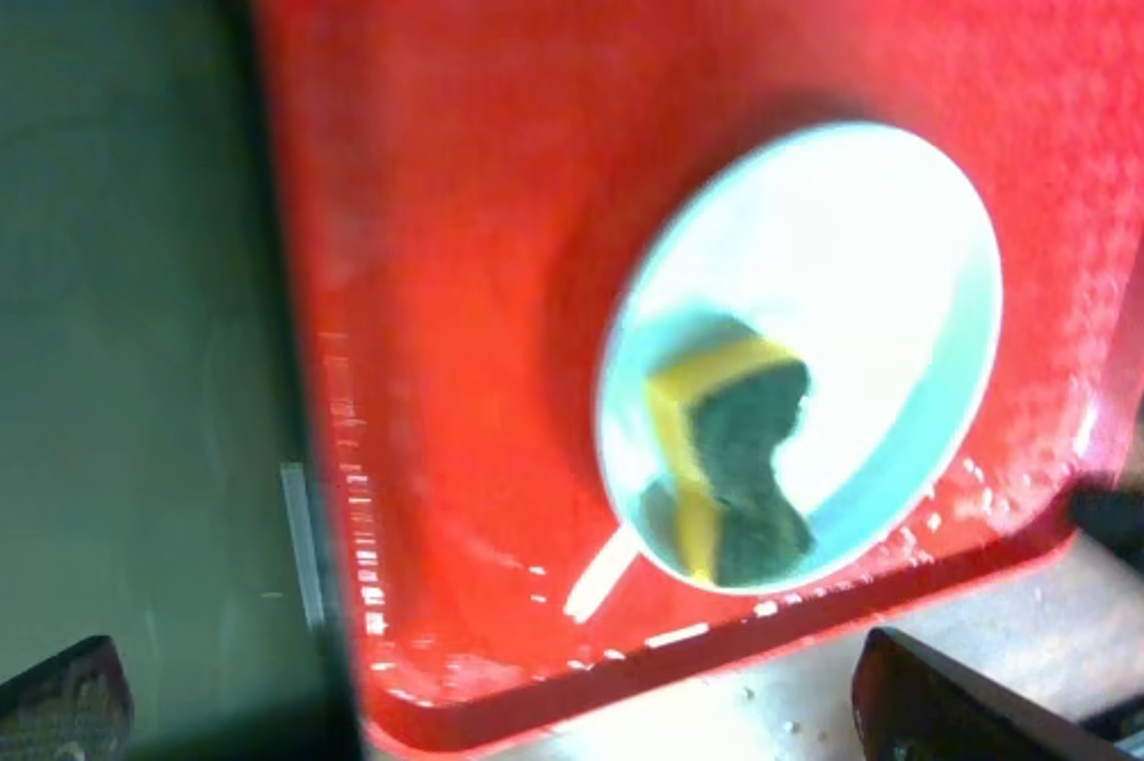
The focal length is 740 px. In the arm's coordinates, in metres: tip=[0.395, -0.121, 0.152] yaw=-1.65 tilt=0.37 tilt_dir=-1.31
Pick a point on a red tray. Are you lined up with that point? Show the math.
Red tray: pixel (502, 133)
Where the gripper would land: (326, 363)
Offset right in the picture ≈ 0.059 m
Offset up in the picture ≈ 0.069 m
Picture right, in the arm's axes = (cos(yaw), sin(yaw)) = (cos(-1.65), sin(-1.65)) = (-0.079, -0.997)
Picture up, in the arm's axes = (-sin(yaw), cos(yaw)) = (0.997, -0.079)
Move = offset right × picture right + offset up × picture up = 0.059 × (-0.079, -0.997) + 0.069 × (0.997, -0.079) = (0.064, -0.064) m
Goal = tip + move = (0.395, -0.121) + (0.064, -0.064) = (0.459, -0.185) m
Length of the move = √(0.064² + (-0.064)²) = 0.091 m
Lined up (within 0.02 m)? 0.091 ≥ 0.02, so no
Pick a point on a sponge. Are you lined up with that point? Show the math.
Sponge: pixel (725, 397)
Where the gripper would land: (326, 363)
Offset right in the picture ≈ 0.136 m
Offset up in the picture ≈ -0.018 m
Picture right, in the arm's axes = (cos(yaw), sin(yaw)) = (cos(-1.65), sin(-1.65)) = (-0.079, -0.997)
Picture up, in the arm's axes = (-sin(yaw), cos(yaw)) = (0.997, -0.079)
Move = offset right × picture right + offset up × picture up = 0.136 × (-0.079, -0.997) + (-0.018) × (0.997, -0.079) = (-0.029, -0.134) m
Goal = tip + move = (0.395, -0.121) + (-0.029, -0.134) = (0.366, -0.255) m
Length of the move = √((-0.029)² + (-0.134)²) = 0.137 m
Lined up (within 0.02 m)? 0.137 ≥ 0.02, so no
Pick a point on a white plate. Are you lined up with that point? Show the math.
White plate: pixel (826, 249)
Where the gripper would land: (326, 363)
Offset right in the picture ≈ 0.193 m
Offset up in the picture ≈ 0.029 m
Picture right, in the arm's axes = (cos(yaw), sin(yaw)) = (cos(-1.65), sin(-1.65)) = (-0.079, -0.997)
Picture up, in the arm's axes = (-sin(yaw), cos(yaw)) = (0.997, -0.079)
Move = offset right × picture right + offset up × picture up = 0.193 × (-0.079, -0.997) + 0.029 × (0.997, -0.079) = (0.014, -0.195) m
Goal = tip + move = (0.395, -0.121) + (0.014, -0.195) = (0.409, -0.316) m
Length of the move = √(0.014² + (-0.195)²) = 0.196 m
Lined up (within 0.02 m)? 0.196 ≥ 0.02, so no
